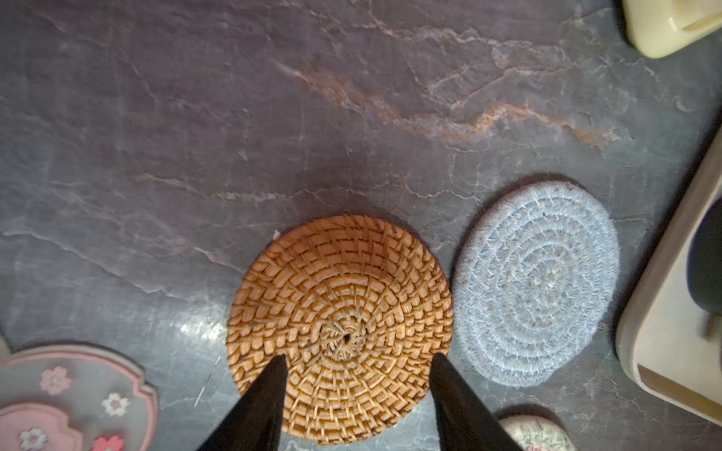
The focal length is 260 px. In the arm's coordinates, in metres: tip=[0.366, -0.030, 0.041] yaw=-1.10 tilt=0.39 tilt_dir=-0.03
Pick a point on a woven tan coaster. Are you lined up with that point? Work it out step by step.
Woven tan coaster: at (339, 328)
Where the gripper would land: (344, 329)
Offset right in the image ≈ -0.002 m
Offset up in the image ≈ 0.000 m
Image right, in the arm's axes = (cos(yaw), sin(yaw)) = (cos(-1.10), sin(-1.10)) = (0.454, -0.891)
Image up, in the arm's axes = (-sin(yaw), cos(yaw)) = (0.891, 0.454)
Move = offset right × image right + offset up × image up = -0.002 × (0.454, -0.891) + 0.000 × (0.891, 0.454) = (-0.001, 0.002) m
Target = tip + move = (0.366, -0.030) + (-0.001, 0.002) = (0.365, -0.028) m
Distance to move = √((-0.001)² + 0.002²) = 0.002 m
Lined up (within 0.02 m)? 0.002 < 0.02, so yes
